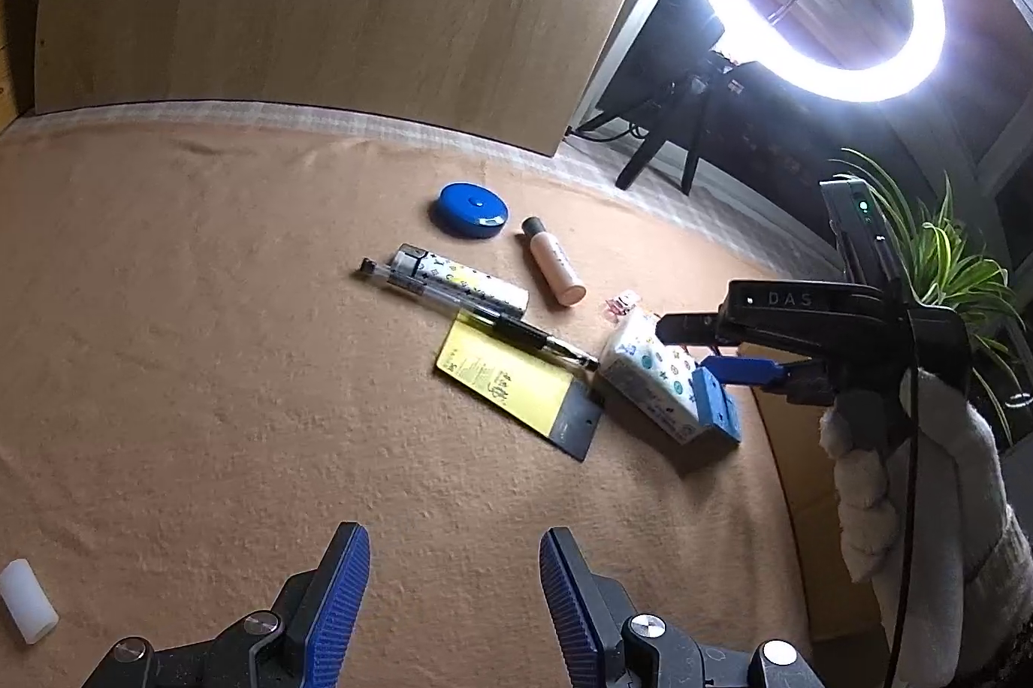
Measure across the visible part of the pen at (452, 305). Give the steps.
Real span ≈ 14.9 cm
Endpoints: (360, 266), (597, 367)
Span in the image = √((597 − 360)² + (367 − 266)²) = 258 px
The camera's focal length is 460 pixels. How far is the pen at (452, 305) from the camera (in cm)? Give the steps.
Distance = focal length × real span / span in the image = 460 × 14.9 / 258 = 26.6 cm
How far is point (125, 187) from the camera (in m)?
0.23
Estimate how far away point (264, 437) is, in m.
0.19
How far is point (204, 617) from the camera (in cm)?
14.8
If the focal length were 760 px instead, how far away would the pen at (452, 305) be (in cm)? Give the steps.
Distance = focal length × real span / span in the image = 760 × 14.9 / 258 = 43.9 cm
